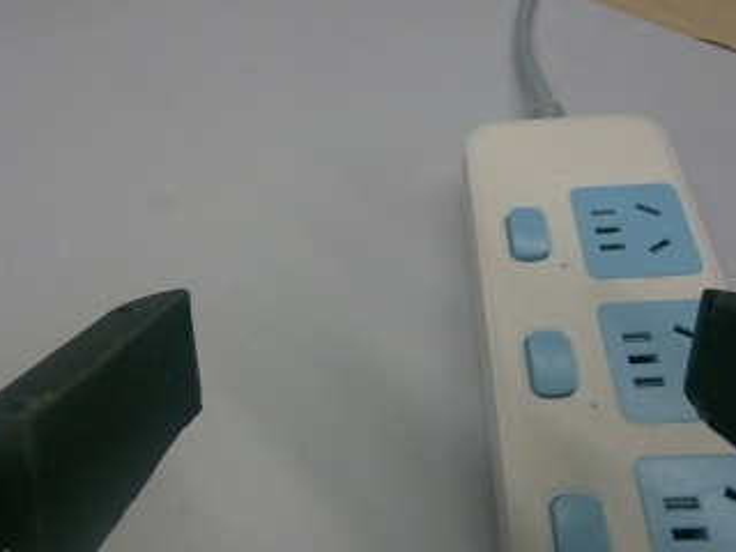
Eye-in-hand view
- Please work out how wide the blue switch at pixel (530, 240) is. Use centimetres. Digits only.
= 1.2
